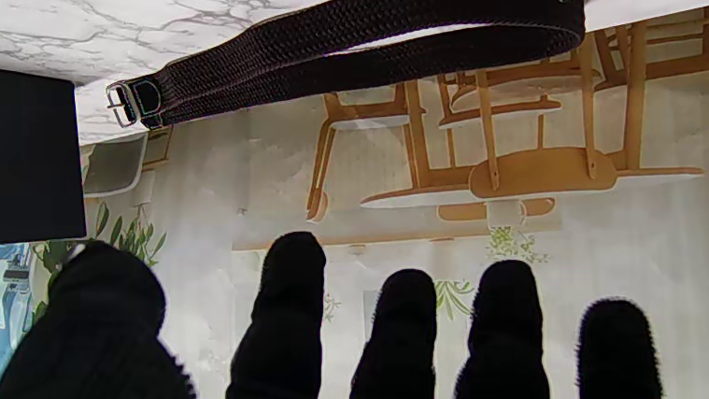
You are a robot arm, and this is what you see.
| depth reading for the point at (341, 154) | 762 mm |
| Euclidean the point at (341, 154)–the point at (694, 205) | 460 mm |
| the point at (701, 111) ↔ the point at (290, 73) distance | 495 mm |
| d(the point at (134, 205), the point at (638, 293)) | 832 mm |
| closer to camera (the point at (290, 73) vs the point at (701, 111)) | The point at (290, 73) |
